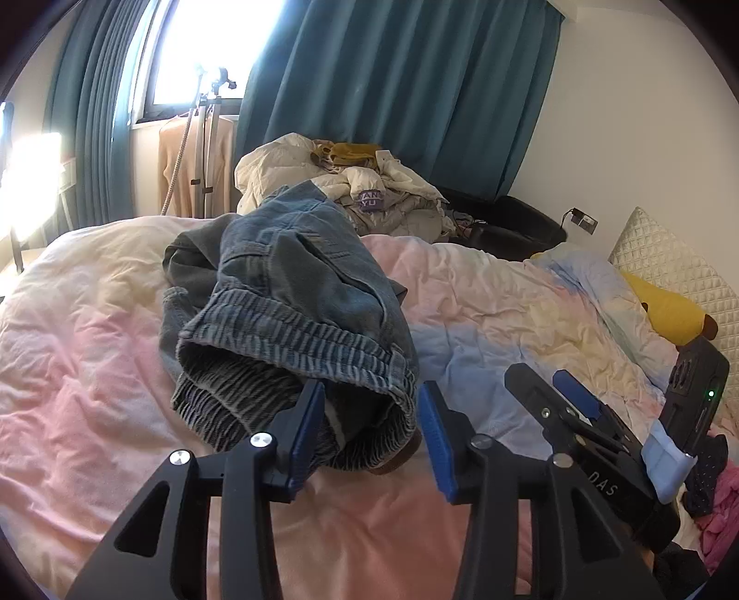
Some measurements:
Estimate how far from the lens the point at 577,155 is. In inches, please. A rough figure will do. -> Its depth is about 45 inches.
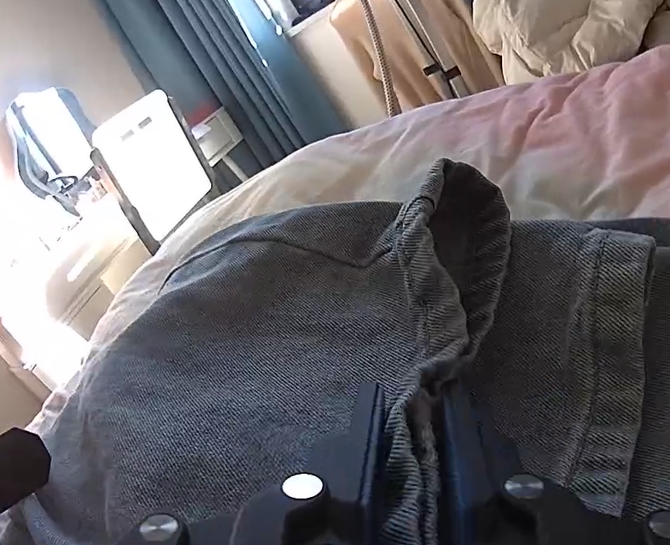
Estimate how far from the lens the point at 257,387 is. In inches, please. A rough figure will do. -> Its depth is about 6 inches.
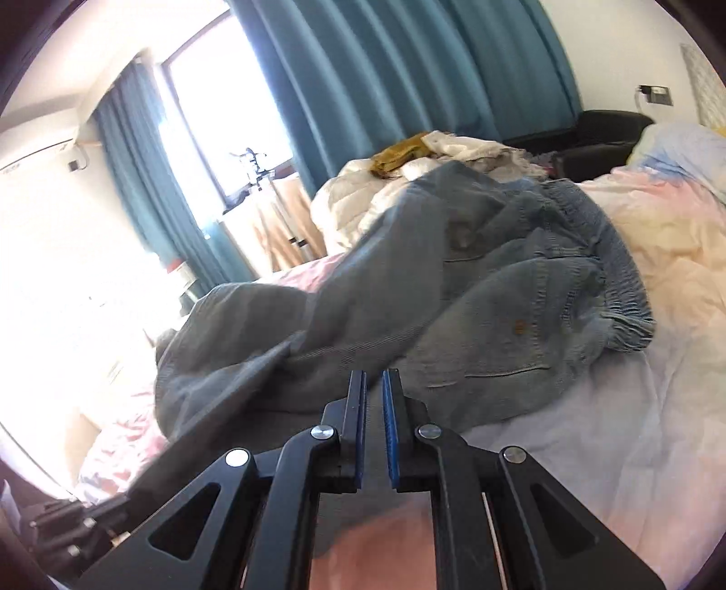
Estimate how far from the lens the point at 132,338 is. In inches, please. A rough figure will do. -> Its depth is about 41 inches.
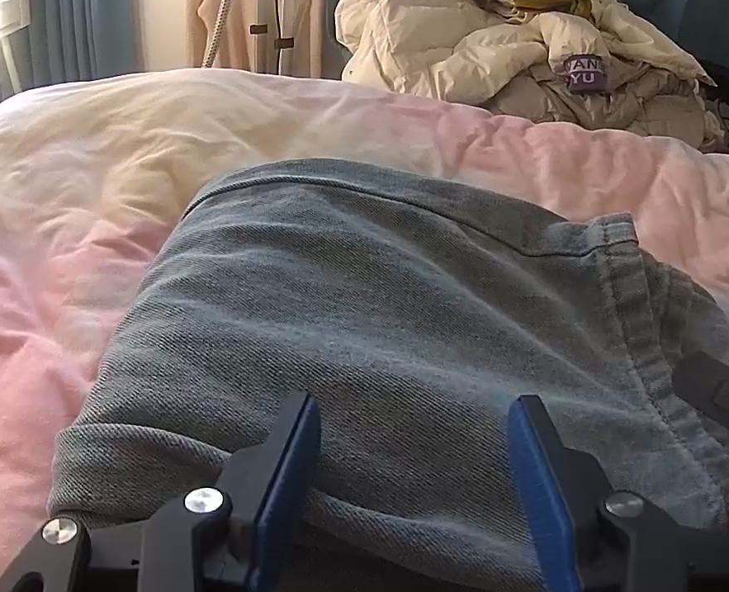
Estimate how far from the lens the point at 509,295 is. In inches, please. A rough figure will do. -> Its depth is about 8 inches.
